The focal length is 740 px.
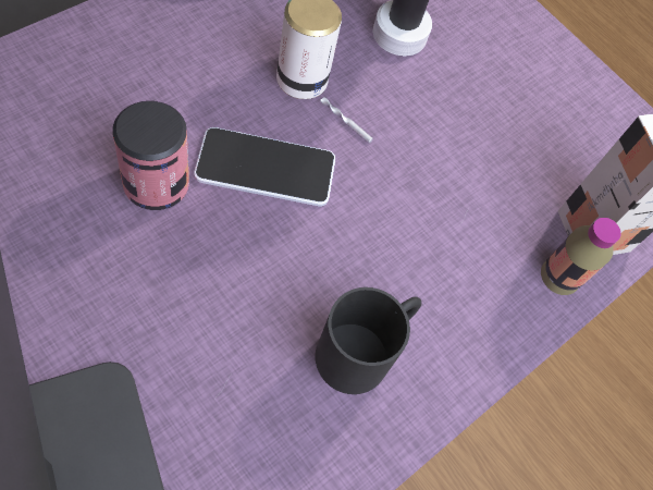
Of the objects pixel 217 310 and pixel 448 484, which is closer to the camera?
pixel 217 310

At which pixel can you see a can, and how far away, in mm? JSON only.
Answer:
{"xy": [307, 45], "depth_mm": 843}

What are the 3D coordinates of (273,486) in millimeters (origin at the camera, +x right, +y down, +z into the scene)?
(-51, 234, 720)

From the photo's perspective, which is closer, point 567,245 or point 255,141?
point 567,245

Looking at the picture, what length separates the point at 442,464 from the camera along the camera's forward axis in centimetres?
164.2

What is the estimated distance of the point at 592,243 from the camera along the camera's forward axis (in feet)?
2.547

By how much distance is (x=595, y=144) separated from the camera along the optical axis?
0.970 meters

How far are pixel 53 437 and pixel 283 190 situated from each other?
35.8 cm

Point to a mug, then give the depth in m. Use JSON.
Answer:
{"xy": [364, 338], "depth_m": 0.798}

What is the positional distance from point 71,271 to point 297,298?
9.55 inches

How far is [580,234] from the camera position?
0.790 metres

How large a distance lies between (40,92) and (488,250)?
565 millimetres

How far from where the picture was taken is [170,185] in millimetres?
796

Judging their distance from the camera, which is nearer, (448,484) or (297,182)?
(297,182)

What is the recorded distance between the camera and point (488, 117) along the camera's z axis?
0.965 metres

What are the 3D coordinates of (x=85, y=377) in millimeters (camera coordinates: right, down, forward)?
(-237, 130, 732)

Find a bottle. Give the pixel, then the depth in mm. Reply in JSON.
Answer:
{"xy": [580, 256], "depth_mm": 789}

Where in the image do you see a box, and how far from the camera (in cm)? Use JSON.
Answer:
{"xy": [632, 182], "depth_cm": 76.3}

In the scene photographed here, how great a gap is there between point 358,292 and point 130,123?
288 mm

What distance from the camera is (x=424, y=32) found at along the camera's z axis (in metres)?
0.969

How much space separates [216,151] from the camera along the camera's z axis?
2.862 feet
